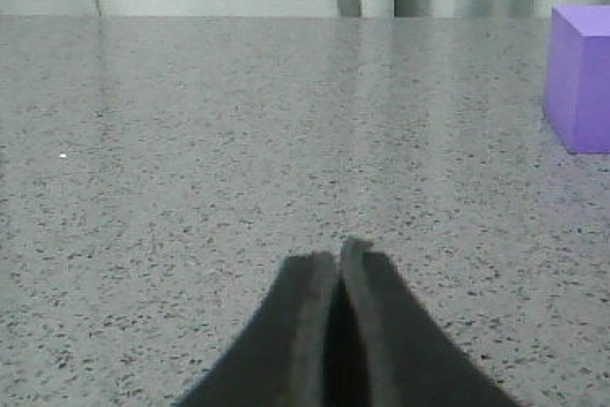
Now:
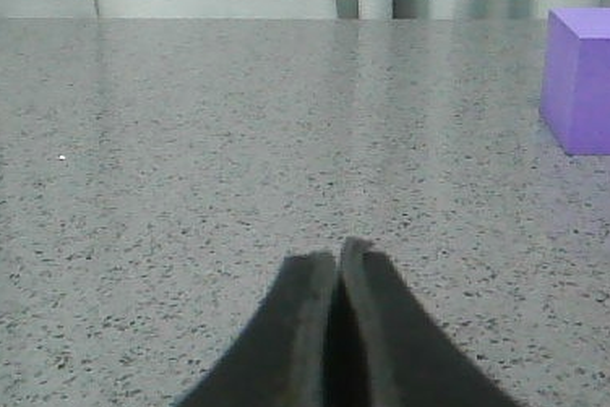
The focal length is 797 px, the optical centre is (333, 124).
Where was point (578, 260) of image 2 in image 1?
[582, 259]
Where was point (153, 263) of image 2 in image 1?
[154, 262]
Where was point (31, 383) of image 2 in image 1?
[32, 382]
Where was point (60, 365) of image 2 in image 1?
[61, 365]
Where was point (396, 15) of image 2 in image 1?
[398, 13]
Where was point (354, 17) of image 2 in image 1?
[355, 15]
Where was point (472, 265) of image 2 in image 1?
[476, 264]
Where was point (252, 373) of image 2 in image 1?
on the gripper
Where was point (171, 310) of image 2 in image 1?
[172, 309]
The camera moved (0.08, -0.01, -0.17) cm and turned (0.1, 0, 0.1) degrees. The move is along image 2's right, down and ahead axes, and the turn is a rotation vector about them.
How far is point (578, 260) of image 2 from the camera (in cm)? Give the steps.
Match in image 1: (582, 259)
Lens distortion: small
Without the rotation = (582, 259) rotated by (-0.1, 0, -0.1) degrees = (582, 260)
Shift in x = 582 − 578 = 4 px, too small to triangulate
Estimated depth ≈ 30.4 cm
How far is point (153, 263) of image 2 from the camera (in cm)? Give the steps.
Match in image 1: (154, 262)
Lens distortion: small
Without the rotation = (154, 262) rotated by (-0.1, 0, -0.1) degrees = (154, 264)
Shift in x = 154 − 153 = 1 px, too small to triangulate
Estimated depth ≈ 30.4 cm
